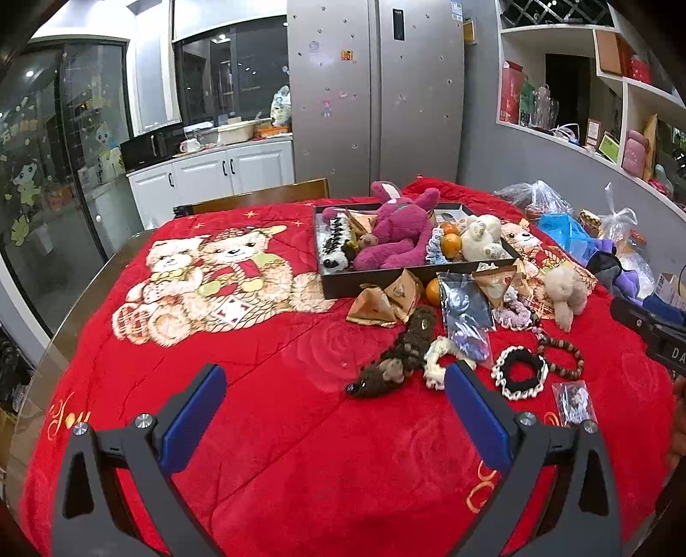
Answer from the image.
* **the magenta plush at (395, 238) camera depth:** 0.386 m.
* **additional distance the black tray at (365, 280) beyond the red blanket at (266, 428):** 0.116 m.
* **line length the magenta plush at (395, 238) to the cream plush at (480, 238):** 0.131 m.
* **closest between the point at (195, 199) and the cream plush at (480, 238):** The cream plush at (480, 238).
